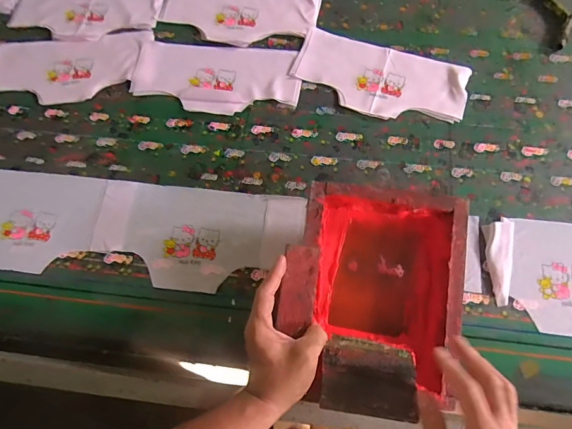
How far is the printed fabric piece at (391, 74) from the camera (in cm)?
65.6
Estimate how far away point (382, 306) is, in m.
0.432
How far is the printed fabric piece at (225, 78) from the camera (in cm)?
67.5
